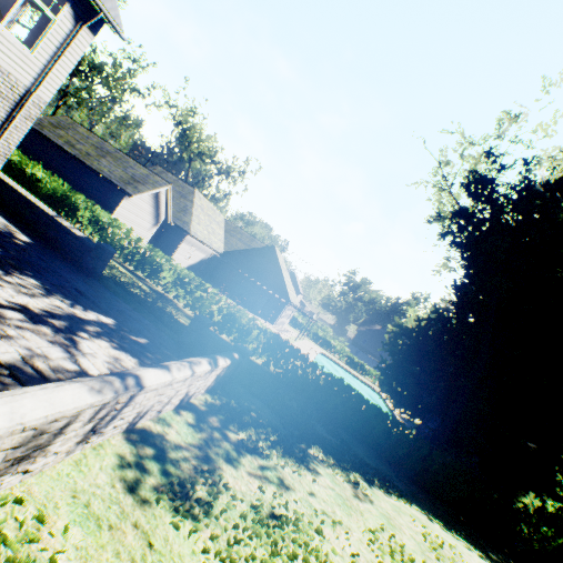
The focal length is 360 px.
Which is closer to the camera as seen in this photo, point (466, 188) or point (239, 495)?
point (239, 495)

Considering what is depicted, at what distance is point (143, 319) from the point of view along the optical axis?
974 centimetres

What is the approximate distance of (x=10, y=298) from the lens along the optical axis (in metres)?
6.18

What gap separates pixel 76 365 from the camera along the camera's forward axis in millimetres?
5521

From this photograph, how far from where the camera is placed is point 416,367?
2339cm

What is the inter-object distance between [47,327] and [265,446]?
4.64 metres

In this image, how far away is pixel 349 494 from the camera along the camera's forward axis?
25.8 feet

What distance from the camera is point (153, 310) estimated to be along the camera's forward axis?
12732mm

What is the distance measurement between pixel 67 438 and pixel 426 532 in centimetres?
874

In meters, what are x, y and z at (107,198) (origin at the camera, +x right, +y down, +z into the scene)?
(-11.91, -5.68, 24.28)

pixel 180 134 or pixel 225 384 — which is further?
pixel 180 134

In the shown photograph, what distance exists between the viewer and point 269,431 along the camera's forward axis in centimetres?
794

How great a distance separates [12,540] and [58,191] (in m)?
24.1

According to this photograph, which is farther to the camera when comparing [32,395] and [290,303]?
[290,303]

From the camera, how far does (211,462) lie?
18.2ft

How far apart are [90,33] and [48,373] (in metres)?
11.6

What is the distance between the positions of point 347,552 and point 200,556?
3039mm

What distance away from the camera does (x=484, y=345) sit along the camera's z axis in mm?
19851

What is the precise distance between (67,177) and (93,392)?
87.0ft

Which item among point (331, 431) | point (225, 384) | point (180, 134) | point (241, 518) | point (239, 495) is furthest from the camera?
point (180, 134)

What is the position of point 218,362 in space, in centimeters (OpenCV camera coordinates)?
(-130, 167, 732)

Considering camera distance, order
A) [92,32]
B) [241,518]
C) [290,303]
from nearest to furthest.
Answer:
1. [241,518]
2. [92,32]
3. [290,303]

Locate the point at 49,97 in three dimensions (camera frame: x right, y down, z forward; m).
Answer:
(-7.48, -5.94, 11.44)
